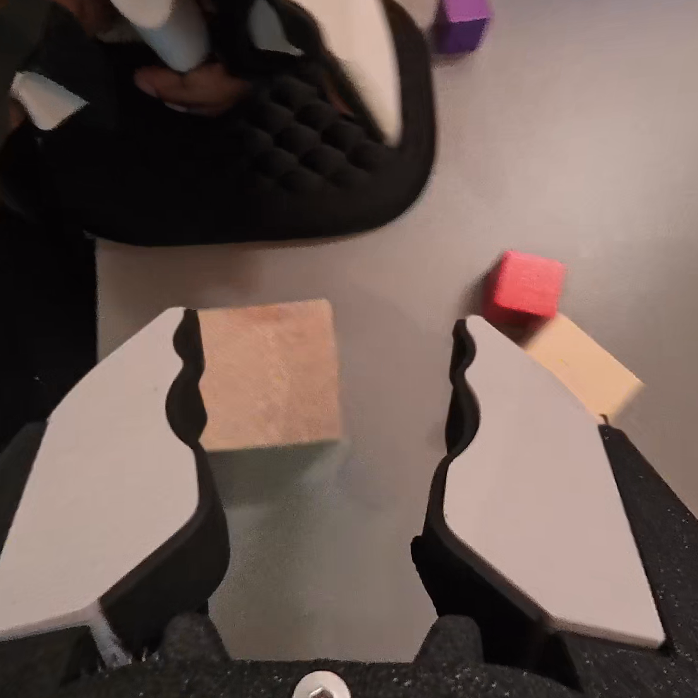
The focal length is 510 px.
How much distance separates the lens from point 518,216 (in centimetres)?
24.7

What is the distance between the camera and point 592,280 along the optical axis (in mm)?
243

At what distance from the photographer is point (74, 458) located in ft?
0.261

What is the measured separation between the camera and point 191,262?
23.7 centimetres

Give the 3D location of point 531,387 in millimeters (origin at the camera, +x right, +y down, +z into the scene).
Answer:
(35, 8, 101)

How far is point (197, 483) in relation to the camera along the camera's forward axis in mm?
76

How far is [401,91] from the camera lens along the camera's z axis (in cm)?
23.7

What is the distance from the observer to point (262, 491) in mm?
220

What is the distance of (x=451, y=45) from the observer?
0.842ft

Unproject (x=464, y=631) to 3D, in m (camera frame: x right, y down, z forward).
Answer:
(0.013, 0.033, 0.059)

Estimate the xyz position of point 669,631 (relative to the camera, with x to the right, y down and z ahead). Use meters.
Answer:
(0.037, 0.033, 0.061)

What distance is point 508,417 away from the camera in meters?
0.093
